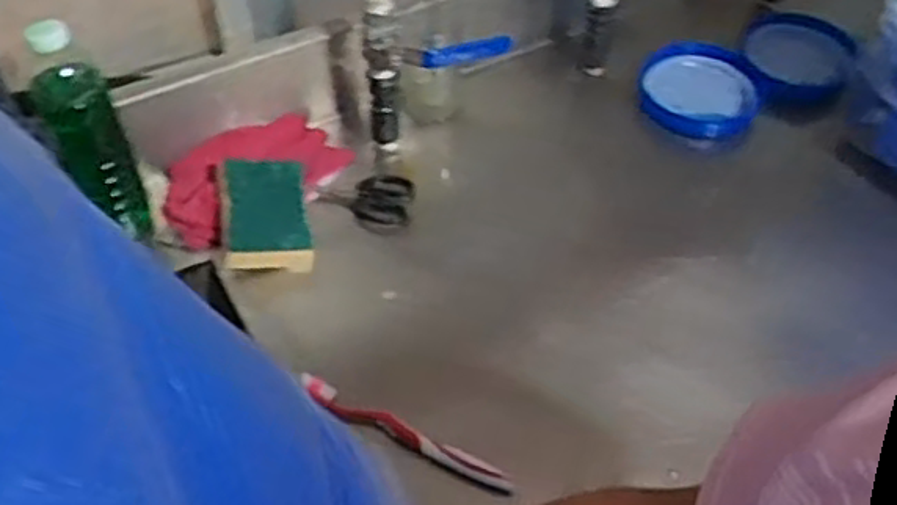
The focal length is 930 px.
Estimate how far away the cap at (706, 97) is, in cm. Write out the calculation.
Edges: (637, 90), (760, 90)
Physical size across the view ≈ 13.0 cm
Size in pixels = 760 - 637 = 123 px
Distance from the camera = focal length × physical size / size in pixels = 930 × 13.0 / 123 = 98.3 cm
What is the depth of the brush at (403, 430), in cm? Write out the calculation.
Edges: (302, 383), (515, 491)
Physical size across the view ≈ 18.4 cm
Size in pixels = √((515 - 302)² + (491 - 383)²) = 239 px
Distance from the camera = focal length × physical size / size in pixels = 930 × 18.4 / 239 = 71.6 cm
